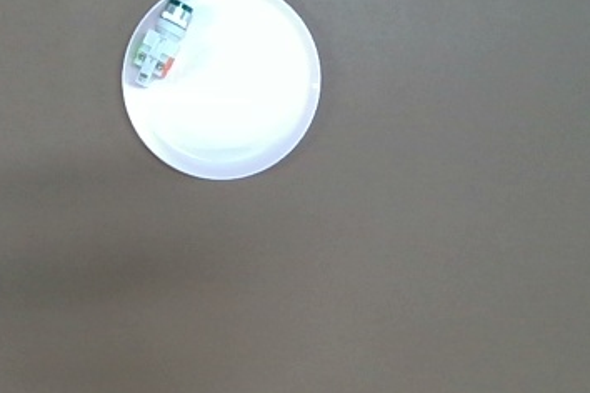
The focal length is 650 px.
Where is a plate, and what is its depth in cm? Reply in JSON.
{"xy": [234, 105], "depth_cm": 61.7}
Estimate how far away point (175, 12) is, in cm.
57.7
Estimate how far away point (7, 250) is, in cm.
65.4
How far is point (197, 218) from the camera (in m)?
0.641
